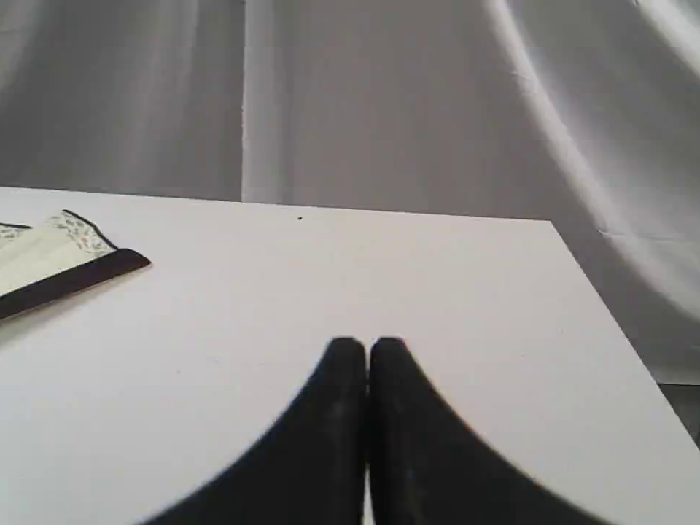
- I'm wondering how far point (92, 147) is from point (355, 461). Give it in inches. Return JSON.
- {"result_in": 58.1}
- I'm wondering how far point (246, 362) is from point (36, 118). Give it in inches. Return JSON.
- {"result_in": 46.3}
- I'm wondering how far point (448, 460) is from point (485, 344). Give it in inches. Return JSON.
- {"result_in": 16.7}
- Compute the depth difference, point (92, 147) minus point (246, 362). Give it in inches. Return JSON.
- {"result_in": 38.1}
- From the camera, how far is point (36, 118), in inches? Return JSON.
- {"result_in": 55.3}
